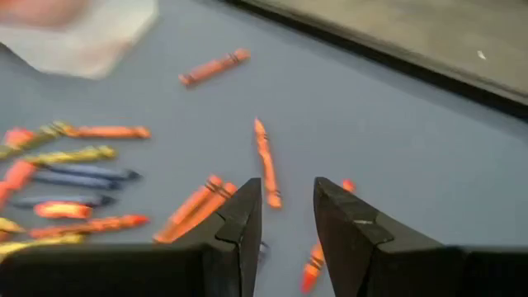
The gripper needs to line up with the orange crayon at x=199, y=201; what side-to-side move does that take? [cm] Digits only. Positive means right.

-6.2

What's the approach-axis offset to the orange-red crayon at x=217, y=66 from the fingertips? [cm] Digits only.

24.4

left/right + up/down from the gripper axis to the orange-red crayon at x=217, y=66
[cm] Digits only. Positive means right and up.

[-6.6, 3.4]

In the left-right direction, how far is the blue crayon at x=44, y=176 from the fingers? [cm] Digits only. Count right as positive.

-21.2

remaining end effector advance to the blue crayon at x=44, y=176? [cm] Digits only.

12.4

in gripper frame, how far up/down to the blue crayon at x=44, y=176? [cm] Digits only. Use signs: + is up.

-5.6

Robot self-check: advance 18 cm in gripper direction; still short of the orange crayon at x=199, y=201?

nope

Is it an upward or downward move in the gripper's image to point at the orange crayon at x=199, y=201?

down

